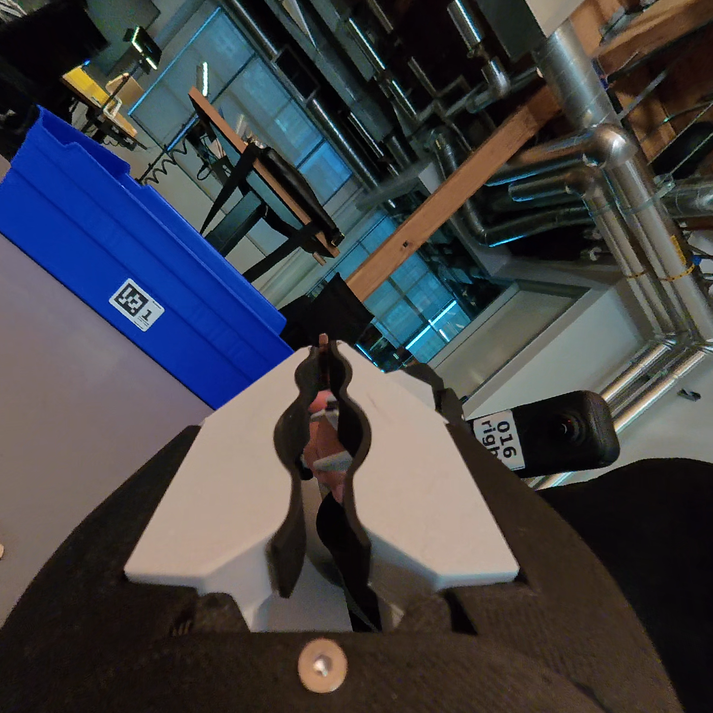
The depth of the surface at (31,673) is 4.7 centimeters.
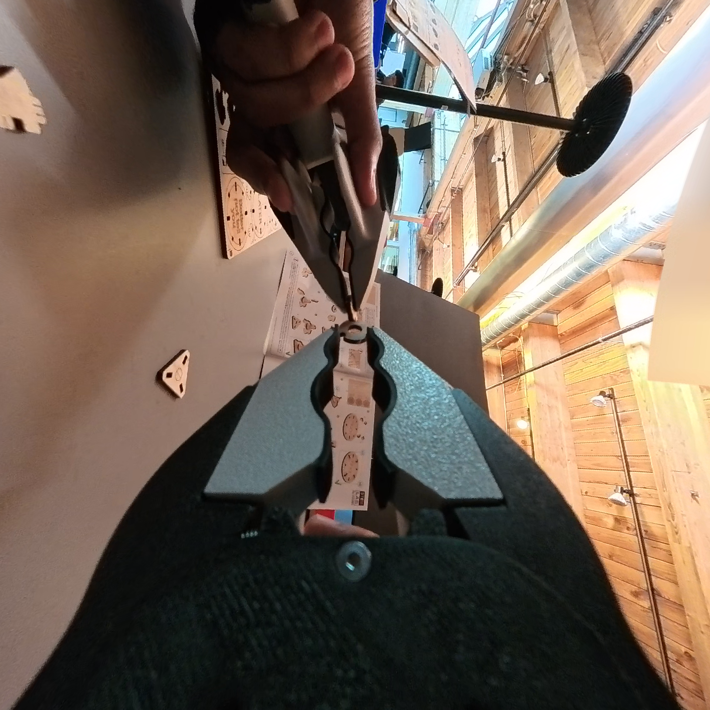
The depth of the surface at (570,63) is 397.9 centimeters.
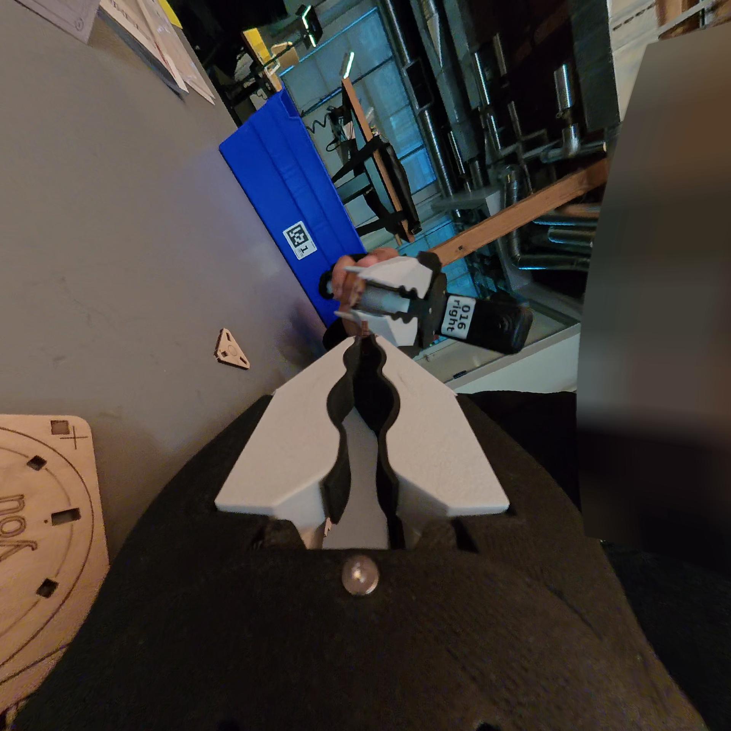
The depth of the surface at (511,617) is 4.5 centimeters.
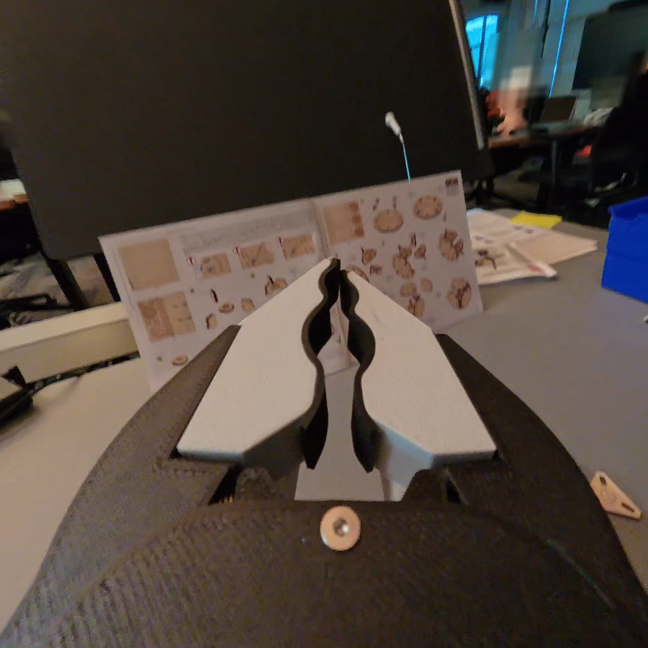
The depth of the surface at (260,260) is 30.8 centimeters.
